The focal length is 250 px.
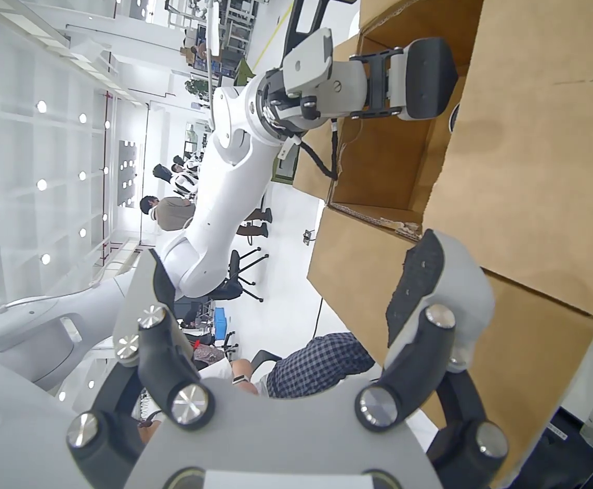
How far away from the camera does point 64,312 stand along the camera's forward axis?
1.170ft

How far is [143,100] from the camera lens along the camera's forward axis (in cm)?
533.0

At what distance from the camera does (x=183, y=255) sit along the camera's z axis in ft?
1.291

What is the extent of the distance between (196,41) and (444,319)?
6.434 metres

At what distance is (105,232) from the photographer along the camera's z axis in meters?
5.575

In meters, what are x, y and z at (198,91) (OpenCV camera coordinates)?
(-2.199, -3.393, 5.239)

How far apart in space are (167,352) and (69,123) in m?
6.562

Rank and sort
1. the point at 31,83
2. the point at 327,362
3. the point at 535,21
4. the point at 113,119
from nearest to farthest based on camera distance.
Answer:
the point at 535,21 → the point at 327,362 → the point at 31,83 → the point at 113,119

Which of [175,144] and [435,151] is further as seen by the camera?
[175,144]

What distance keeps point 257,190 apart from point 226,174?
46mm

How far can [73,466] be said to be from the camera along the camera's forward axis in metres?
0.193

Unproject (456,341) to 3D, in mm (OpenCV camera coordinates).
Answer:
(49, 30, 75)

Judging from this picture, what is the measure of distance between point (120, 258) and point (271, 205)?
14.812ft

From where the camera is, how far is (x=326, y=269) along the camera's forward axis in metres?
0.347

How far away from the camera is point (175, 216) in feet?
8.095

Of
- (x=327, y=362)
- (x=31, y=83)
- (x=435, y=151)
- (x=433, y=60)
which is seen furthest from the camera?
(x=31, y=83)

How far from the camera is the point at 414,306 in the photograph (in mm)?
78

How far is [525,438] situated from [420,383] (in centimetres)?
14.1

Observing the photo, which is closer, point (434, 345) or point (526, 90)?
point (434, 345)

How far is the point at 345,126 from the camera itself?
1.089 ft

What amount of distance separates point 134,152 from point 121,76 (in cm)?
169.9

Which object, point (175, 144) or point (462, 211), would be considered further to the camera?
point (175, 144)

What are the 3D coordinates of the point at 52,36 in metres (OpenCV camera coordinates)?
(-3.906, -3.319, 3.353)
